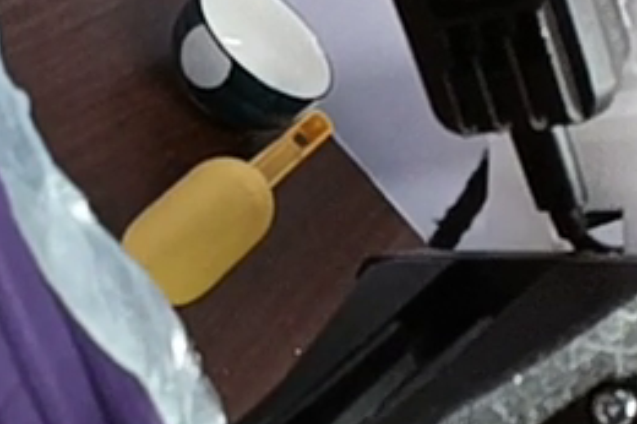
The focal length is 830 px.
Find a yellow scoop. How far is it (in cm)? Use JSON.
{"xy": [192, 236], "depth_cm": 45.4}
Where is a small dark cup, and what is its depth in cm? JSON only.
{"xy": [251, 62], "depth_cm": 51.1}
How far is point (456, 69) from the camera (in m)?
0.133
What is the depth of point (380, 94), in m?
0.669
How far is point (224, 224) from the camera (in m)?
0.464
